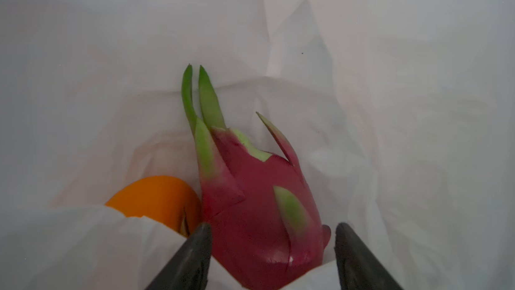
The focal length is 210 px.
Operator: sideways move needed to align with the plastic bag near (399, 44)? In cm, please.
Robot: 15.2 right
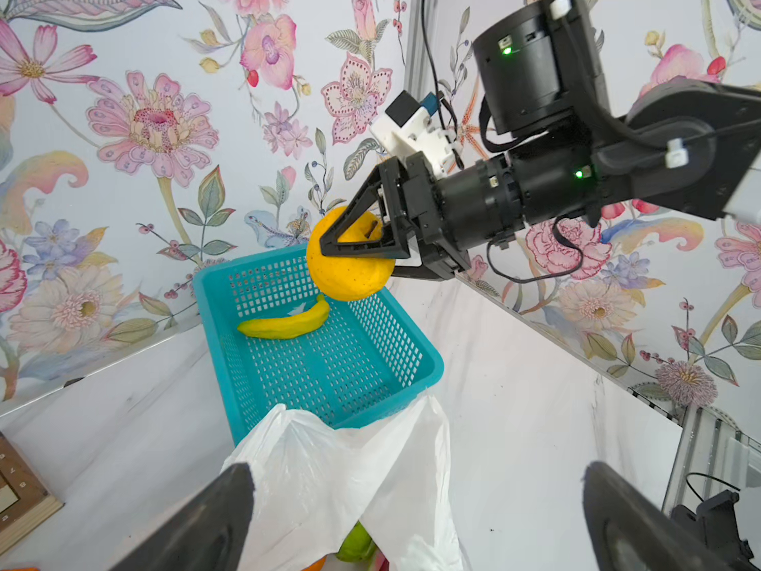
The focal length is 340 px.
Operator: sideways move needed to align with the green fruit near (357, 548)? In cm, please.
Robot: 6.0 left
